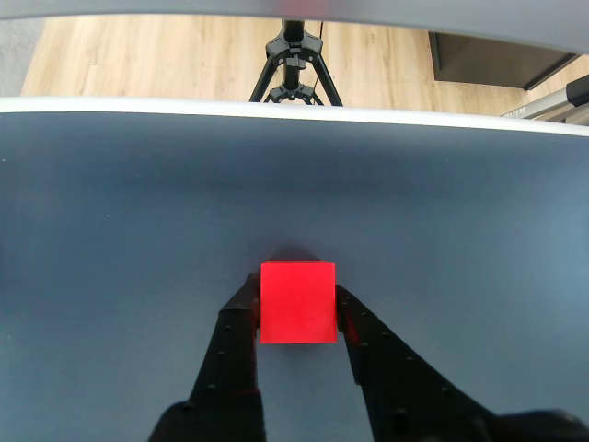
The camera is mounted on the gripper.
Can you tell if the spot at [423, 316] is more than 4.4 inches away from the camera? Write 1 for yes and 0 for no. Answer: 1
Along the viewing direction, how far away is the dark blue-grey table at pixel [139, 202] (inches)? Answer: about 6.8 inches
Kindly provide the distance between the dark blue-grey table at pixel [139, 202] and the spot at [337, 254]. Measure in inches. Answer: about 3.4 inches
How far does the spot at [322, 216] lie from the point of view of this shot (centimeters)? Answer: about 17.5 centimeters
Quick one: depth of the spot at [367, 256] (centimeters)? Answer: about 17.3 centimeters
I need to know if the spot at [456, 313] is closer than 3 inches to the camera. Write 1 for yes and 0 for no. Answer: 0
